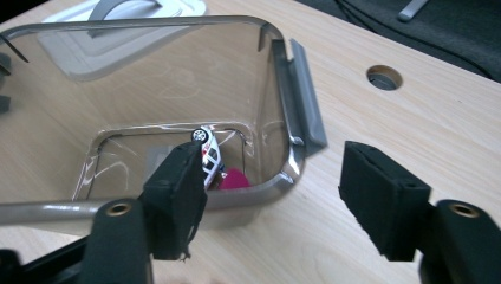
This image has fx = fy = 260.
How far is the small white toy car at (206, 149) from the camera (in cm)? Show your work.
Physical size ≈ 5.0 cm
Endpoints: (201, 127), (214, 176)
Size in the image = √((214 - 201)² + (176 - 127)²) = 51 px
Distance from the camera = focal length × physical size / size in the image = 260 × 5.0 / 51 = 25.5 cm
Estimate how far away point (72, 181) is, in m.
0.277
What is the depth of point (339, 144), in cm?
30.1
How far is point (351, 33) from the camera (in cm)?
40.8
